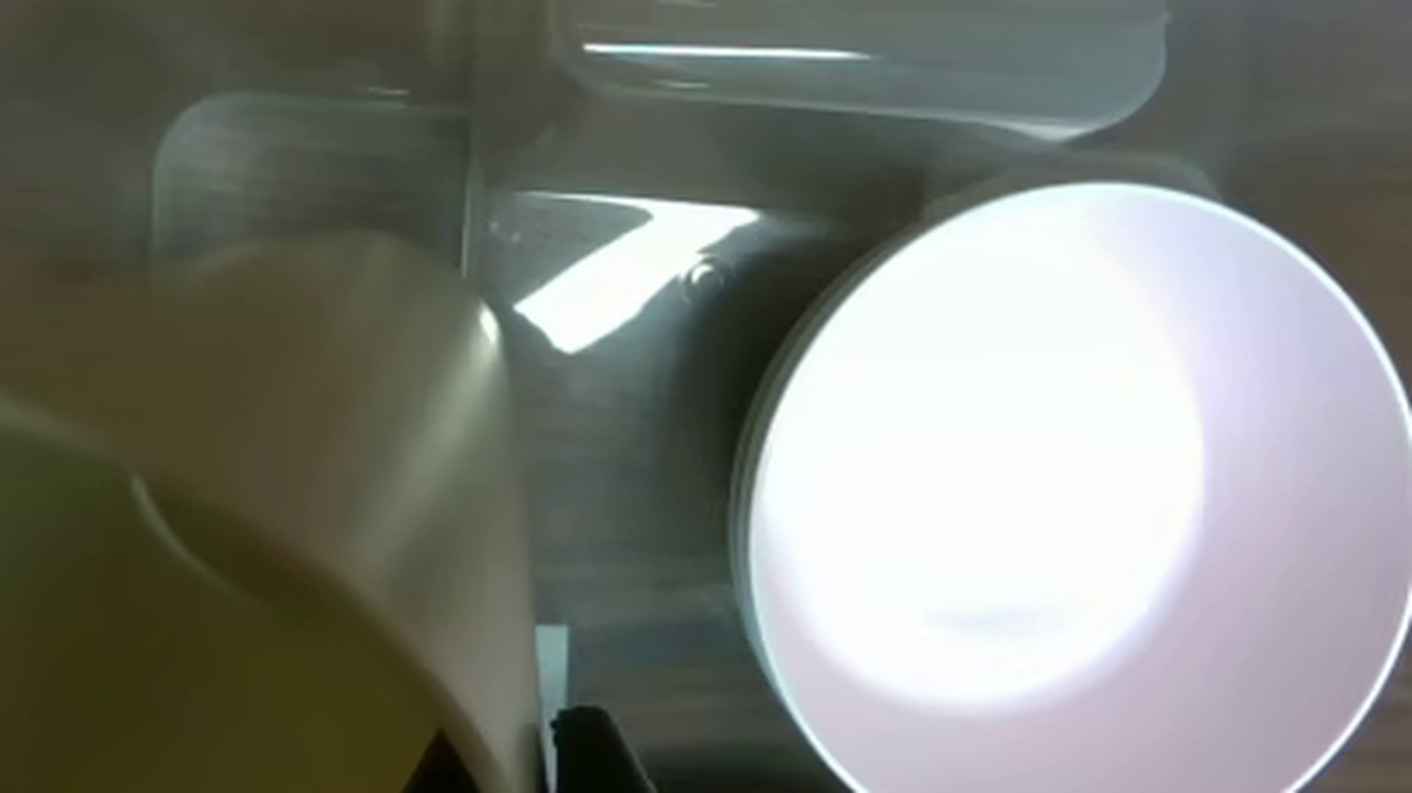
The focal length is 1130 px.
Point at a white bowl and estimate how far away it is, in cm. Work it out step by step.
Position in the image: (1079, 471)
Endpoints: (777, 683), (1396, 373)
Apparent size = √((1396 - 777)² + (683 - 373)²) = 692 px
Physical size ≈ 12.3 cm
Distance from the camera = focal length · physical size / apparent size = 1130 · 12.3 / 692 = 20.1 cm
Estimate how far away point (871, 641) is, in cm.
22.0
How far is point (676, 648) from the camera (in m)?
0.26
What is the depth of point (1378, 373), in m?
0.20
